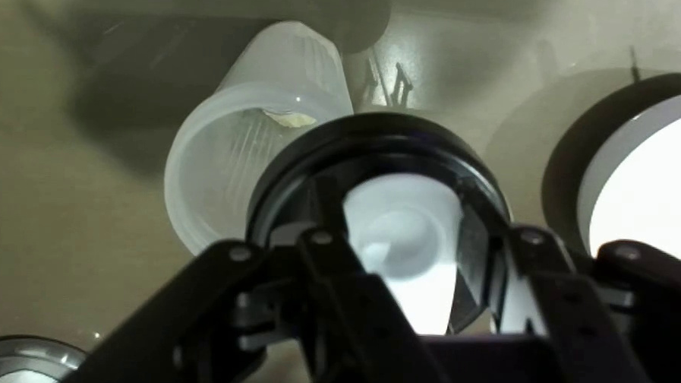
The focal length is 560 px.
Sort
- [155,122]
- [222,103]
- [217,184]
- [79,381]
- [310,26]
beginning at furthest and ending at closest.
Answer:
[155,122], [310,26], [217,184], [222,103], [79,381]

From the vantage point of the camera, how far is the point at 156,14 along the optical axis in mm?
371

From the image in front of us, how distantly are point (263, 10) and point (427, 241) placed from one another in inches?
9.97

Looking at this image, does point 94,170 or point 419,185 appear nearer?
point 419,185

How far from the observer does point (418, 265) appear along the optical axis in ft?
0.576

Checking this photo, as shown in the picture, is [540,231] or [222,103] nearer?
[540,231]

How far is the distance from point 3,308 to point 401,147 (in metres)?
0.477

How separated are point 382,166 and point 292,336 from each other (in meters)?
0.063

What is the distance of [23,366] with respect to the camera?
50.1 centimetres

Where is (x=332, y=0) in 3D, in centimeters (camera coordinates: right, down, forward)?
(-0.6, -12.9, 37.0)

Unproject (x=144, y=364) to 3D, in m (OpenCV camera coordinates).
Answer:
(-0.031, 0.027, 0.087)

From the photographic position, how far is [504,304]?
139mm

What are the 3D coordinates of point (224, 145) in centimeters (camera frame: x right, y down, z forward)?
(-6.3, -2.5, 29.8)

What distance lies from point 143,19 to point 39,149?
0.456 feet

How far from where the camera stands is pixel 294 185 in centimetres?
17.1

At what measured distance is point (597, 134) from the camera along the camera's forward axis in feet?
1.383

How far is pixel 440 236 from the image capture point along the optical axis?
0.568 feet

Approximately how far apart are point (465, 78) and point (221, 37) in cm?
17.4

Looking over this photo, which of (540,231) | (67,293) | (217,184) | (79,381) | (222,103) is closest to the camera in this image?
(79,381)

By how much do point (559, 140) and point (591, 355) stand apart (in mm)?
363

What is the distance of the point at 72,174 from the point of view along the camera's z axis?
0.430 m

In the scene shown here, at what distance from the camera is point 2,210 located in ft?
1.458

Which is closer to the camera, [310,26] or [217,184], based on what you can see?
[217,184]
